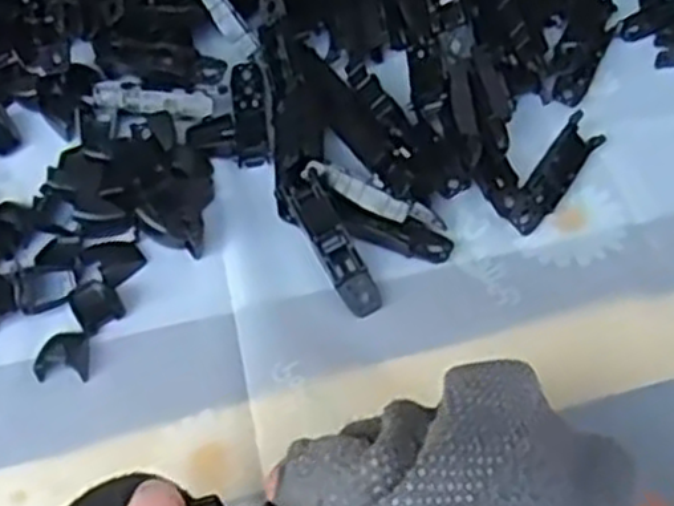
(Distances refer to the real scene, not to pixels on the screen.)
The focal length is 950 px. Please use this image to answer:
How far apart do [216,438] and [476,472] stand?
144 mm

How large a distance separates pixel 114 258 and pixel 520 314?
17.3 centimetres

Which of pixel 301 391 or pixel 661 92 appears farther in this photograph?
pixel 661 92

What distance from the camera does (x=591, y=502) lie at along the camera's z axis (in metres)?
0.25

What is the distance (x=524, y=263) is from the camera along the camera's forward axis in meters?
0.40

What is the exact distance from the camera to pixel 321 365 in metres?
0.37

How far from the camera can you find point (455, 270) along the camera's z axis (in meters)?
0.40

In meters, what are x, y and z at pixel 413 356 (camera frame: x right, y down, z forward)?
(0.030, 0.041, 0.375)

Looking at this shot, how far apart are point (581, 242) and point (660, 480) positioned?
0.327 ft

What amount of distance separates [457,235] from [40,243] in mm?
180

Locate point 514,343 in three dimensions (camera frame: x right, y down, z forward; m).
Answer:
(0.070, 0.036, 0.376)

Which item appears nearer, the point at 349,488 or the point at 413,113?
the point at 349,488

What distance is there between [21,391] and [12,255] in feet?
0.22

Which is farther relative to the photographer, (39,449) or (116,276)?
(116,276)

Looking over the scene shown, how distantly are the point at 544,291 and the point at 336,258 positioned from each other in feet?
0.28

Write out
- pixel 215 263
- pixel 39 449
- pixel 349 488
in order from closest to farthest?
pixel 349 488, pixel 39 449, pixel 215 263

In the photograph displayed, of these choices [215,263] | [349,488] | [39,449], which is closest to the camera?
[349,488]

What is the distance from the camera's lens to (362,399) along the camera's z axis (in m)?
0.37

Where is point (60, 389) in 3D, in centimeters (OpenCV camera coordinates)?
(-10.8, 5.3, 37.3)

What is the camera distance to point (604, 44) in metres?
0.46

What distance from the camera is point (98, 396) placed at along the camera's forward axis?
1.221 ft

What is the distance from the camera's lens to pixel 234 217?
41.7cm

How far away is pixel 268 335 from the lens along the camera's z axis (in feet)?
1.27
